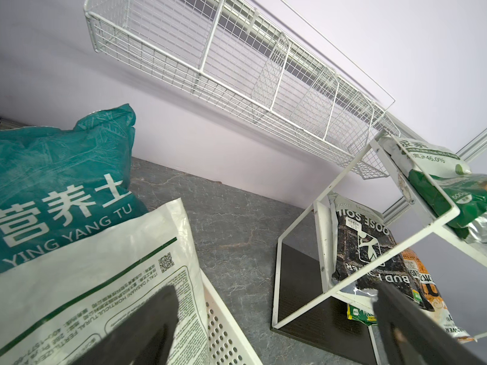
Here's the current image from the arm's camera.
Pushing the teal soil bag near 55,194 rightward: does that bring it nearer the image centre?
Yes.
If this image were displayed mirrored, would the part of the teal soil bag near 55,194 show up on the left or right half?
Right.
